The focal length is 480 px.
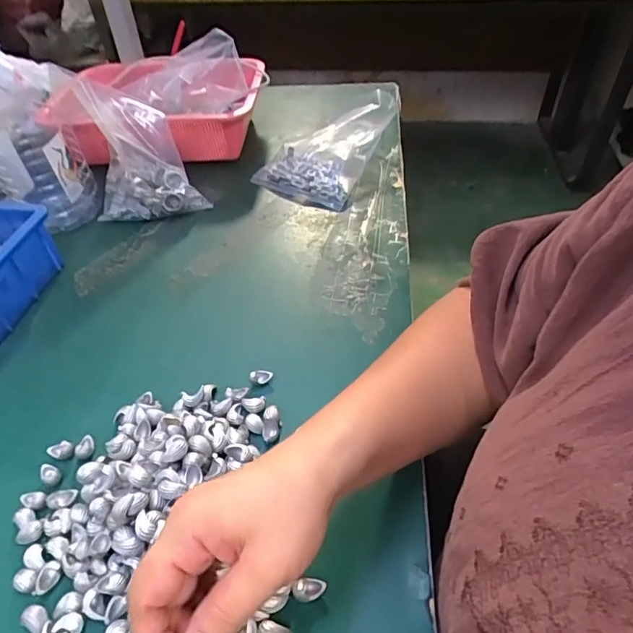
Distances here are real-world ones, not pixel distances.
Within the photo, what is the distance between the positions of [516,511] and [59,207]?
1.988ft

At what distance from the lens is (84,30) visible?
1.524 metres

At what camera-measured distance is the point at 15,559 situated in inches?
12.70

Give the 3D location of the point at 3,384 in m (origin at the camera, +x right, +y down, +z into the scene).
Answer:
(-0.280, 0.061, 0.428)

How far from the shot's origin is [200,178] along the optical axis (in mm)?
628

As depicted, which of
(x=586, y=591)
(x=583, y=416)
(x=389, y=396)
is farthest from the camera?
(x=389, y=396)

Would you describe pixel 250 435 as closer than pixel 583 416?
No

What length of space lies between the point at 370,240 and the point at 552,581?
0.409 meters

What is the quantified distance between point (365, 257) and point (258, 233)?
0.438 feet

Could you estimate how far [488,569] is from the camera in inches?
8.04

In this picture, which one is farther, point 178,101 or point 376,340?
point 178,101

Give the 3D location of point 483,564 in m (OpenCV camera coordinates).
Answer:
(0.073, 0.108, 0.208)

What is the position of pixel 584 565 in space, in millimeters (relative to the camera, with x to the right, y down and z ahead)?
(95, 88, 170)

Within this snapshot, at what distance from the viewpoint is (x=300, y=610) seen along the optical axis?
287 millimetres

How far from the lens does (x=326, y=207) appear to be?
0.593 meters

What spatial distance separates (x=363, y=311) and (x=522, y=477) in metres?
0.274

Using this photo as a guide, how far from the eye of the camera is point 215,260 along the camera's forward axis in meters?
0.531

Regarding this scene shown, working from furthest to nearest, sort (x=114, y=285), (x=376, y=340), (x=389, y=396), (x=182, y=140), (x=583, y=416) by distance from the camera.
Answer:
(x=182, y=140) > (x=114, y=285) > (x=376, y=340) > (x=389, y=396) > (x=583, y=416)

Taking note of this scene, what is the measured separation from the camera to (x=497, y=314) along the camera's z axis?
31.1 centimetres

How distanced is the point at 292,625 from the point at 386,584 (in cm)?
6.1

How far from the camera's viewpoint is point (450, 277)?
1.542m

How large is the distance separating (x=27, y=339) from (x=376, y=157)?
0.480m

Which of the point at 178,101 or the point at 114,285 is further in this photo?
the point at 178,101
